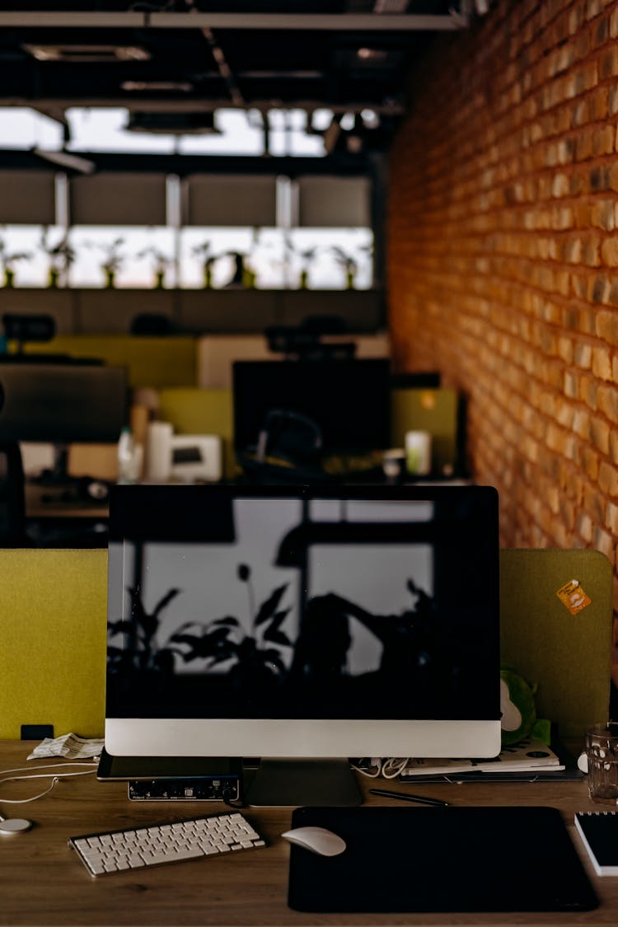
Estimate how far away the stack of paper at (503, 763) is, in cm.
174.6
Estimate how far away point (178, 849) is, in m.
1.50
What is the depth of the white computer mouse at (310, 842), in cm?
149.2
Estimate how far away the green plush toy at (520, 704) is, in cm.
181.6
